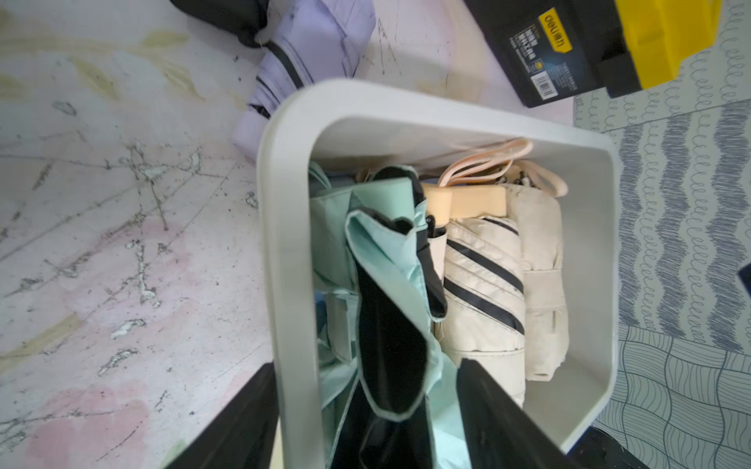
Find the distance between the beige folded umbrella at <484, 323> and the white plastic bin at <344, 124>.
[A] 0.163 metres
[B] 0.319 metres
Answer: A
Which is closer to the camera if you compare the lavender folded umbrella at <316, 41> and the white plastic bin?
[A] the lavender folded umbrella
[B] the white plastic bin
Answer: B
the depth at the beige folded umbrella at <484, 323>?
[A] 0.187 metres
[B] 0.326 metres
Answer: A
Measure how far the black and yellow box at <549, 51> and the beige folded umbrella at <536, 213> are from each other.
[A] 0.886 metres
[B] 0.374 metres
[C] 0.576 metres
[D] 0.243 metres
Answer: D
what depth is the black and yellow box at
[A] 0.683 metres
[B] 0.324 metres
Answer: B
